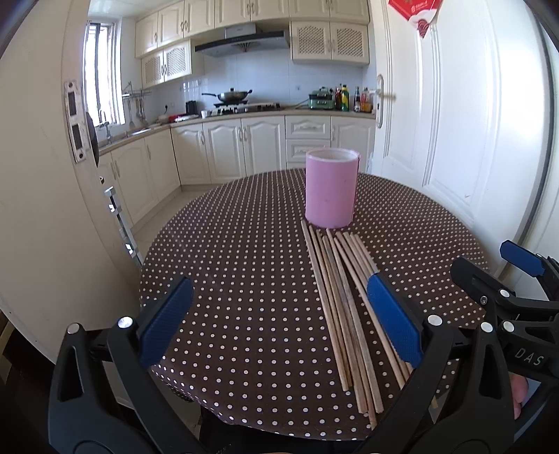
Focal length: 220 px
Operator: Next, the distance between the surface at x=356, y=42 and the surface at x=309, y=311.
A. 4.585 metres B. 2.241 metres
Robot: B
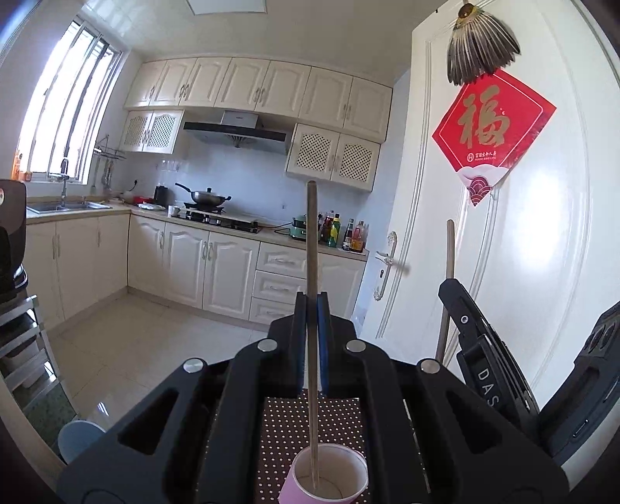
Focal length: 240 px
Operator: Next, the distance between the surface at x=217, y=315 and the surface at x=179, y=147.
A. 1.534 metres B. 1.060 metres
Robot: A
